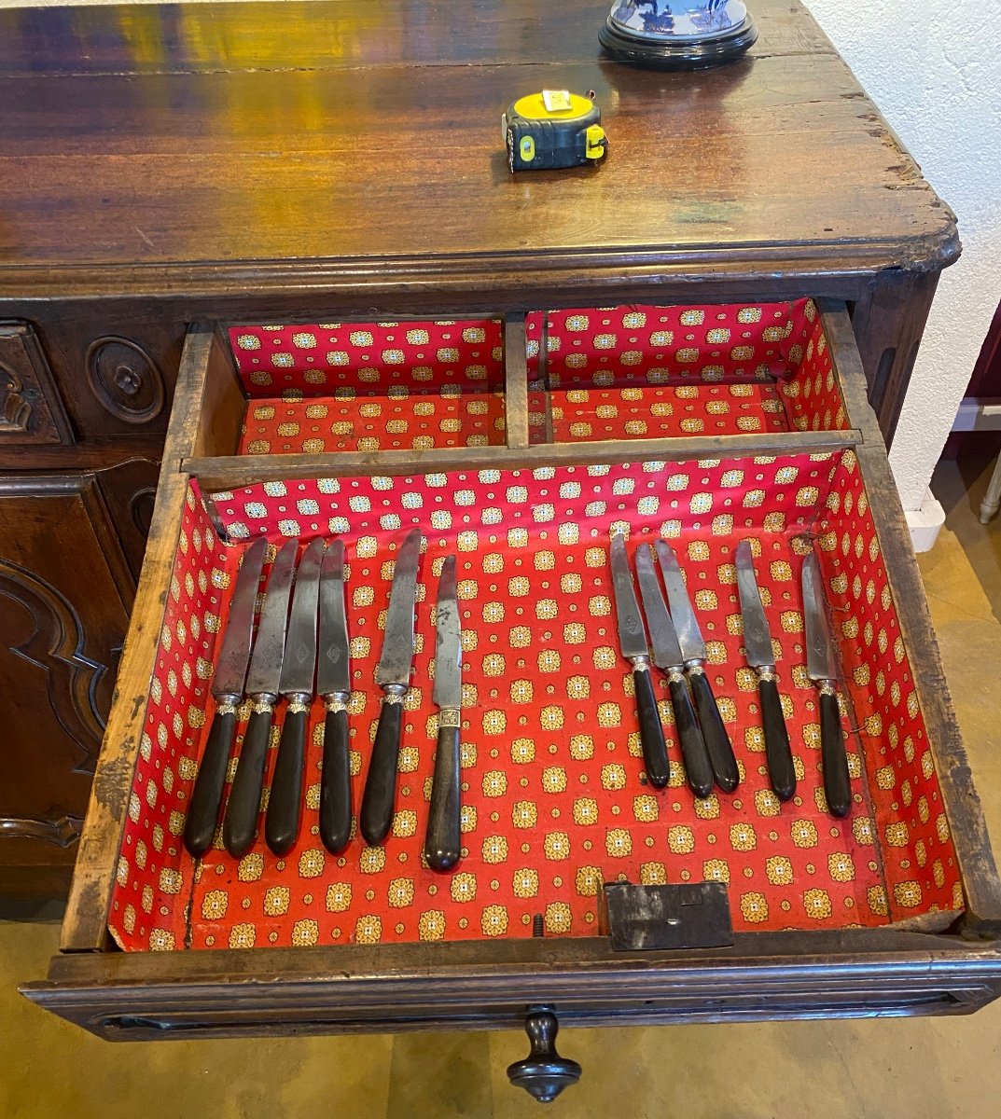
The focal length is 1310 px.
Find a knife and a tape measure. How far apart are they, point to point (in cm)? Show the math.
Knife: pixel (224, 703), depth ≈ 87.4 cm
Tape measure: pixel (552, 131), depth ≈ 98.6 cm
Difference across the image ≈ 47.3 cm
Depth difference = 98.6 - 87.4 = 11.2 cm
Total distance = √(difference across the image² + depth difference²) = √(47.3² + 11.2²) = 48.6 cm
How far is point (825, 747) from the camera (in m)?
0.845
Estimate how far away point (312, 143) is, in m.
1.042
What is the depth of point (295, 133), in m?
1.056
